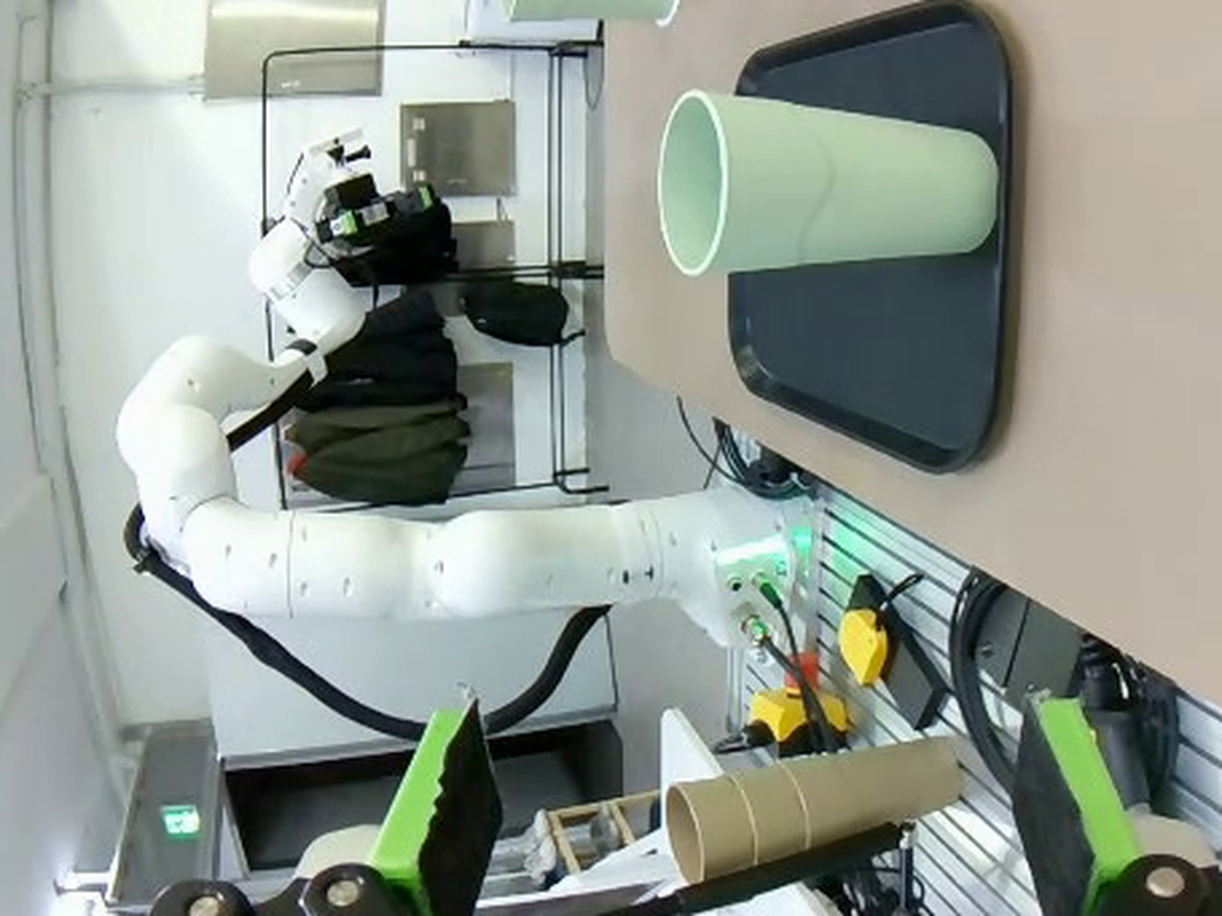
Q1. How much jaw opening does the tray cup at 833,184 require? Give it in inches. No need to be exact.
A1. 3 in

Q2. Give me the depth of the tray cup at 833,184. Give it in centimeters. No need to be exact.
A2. 43 cm

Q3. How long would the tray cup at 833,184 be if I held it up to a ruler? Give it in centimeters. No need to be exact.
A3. 17 cm

